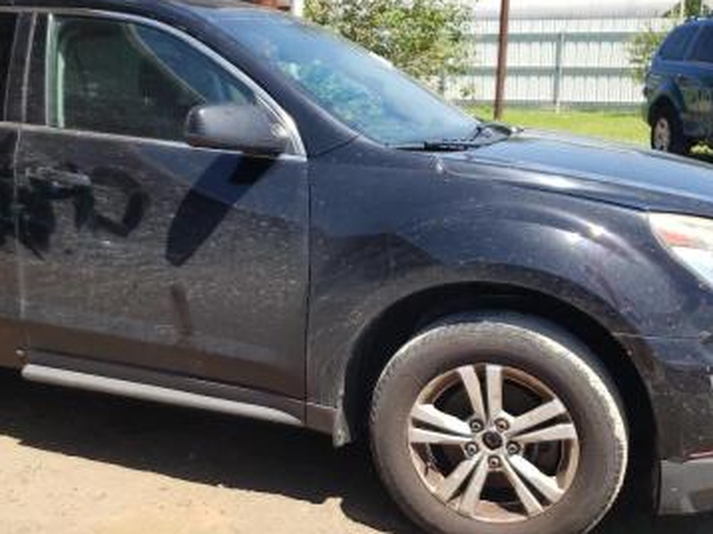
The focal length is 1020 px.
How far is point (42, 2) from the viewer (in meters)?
3.82

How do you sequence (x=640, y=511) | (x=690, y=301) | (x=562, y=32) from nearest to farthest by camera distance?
(x=690, y=301)
(x=640, y=511)
(x=562, y=32)

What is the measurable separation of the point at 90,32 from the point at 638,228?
81.8 inches

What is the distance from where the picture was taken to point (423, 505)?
11.2ft

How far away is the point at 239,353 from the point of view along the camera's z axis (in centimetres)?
356

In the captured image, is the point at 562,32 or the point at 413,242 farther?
the point at 562,32

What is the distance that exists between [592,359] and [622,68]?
24.4 meters

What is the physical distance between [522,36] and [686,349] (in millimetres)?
25207

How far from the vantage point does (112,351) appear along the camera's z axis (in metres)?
3.74

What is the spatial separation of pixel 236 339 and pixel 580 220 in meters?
1.22

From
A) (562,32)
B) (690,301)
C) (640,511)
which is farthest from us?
(562,32)

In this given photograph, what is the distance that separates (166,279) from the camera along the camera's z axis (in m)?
3.58

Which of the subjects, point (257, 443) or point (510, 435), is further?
point (257, 443)

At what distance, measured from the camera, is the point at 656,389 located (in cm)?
321

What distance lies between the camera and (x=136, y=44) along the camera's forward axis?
370cm

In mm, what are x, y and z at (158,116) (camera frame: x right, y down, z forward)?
(-717, -545, 3638)

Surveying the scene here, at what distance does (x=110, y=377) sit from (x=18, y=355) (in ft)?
1.41

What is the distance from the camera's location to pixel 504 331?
3265 mm

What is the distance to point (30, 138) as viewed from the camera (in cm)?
373

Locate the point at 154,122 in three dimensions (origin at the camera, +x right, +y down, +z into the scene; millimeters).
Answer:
(-731, -523, 3635)

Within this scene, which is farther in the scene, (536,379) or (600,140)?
(600,140)

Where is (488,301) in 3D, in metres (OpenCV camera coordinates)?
(0.43, 0.11, 3.41)

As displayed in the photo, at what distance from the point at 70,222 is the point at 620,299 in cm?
192
